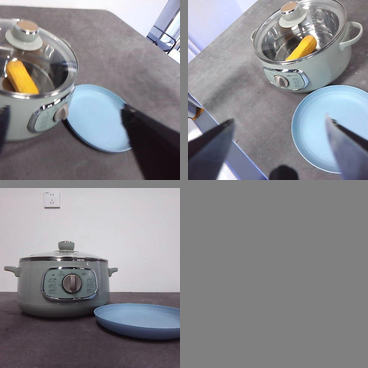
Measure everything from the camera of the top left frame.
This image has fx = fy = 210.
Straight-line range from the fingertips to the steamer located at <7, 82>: 14.7 inches.
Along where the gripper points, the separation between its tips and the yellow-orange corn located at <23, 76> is 11.8 inches.
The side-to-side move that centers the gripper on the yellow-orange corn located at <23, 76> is 3.7 inches left.
